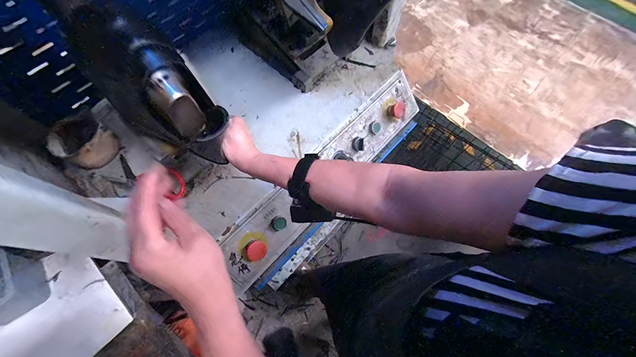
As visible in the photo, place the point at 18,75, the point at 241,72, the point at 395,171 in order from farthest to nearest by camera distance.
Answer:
the point at 241,72 → the point at 18,75 → the point at 395,171

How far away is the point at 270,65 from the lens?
0.67 metres

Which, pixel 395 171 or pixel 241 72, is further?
pixel 241 72

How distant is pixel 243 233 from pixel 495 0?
4.890ft

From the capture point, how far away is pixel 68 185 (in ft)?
1.72

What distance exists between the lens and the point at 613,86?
0.97m

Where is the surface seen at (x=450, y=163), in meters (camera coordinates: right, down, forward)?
(0.532, -0.061, 1.078)

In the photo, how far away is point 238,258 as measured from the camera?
0.53 metres

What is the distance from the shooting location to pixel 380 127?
66.1 centimetres

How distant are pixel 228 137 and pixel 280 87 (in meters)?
0.29

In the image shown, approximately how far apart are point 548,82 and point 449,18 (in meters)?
0.47

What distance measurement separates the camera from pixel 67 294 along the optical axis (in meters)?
0.58

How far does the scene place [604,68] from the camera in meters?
1.01

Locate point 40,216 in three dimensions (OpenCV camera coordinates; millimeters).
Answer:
(-313, 43, 302)

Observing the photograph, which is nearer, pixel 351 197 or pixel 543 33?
pixel 351 197

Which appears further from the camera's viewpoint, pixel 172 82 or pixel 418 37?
pixel 418 37

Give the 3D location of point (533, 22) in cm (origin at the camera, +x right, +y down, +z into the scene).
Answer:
(92.7, -67.3, 115.6)

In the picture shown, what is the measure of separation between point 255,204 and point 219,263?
29.0 centimetres

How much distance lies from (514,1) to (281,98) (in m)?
1.29

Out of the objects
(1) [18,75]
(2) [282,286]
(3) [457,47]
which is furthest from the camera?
(2) [282,286]

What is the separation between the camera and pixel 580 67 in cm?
99.7

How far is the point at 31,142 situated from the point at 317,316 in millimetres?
1161

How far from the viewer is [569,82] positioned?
97.1cm
